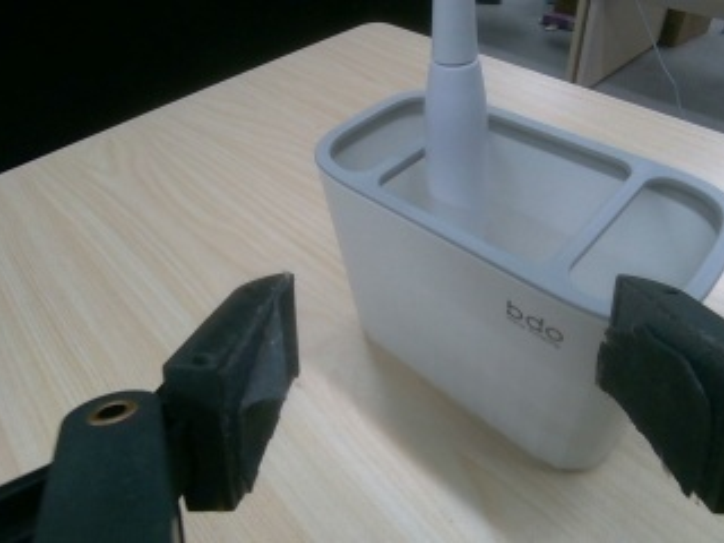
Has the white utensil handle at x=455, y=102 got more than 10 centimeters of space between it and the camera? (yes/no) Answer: Yes
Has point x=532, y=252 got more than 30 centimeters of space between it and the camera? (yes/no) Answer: No
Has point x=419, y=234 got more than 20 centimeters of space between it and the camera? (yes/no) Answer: No
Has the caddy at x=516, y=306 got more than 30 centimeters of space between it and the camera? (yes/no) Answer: No
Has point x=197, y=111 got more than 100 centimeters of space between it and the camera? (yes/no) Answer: No
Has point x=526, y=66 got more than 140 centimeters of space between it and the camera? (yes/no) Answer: Yes
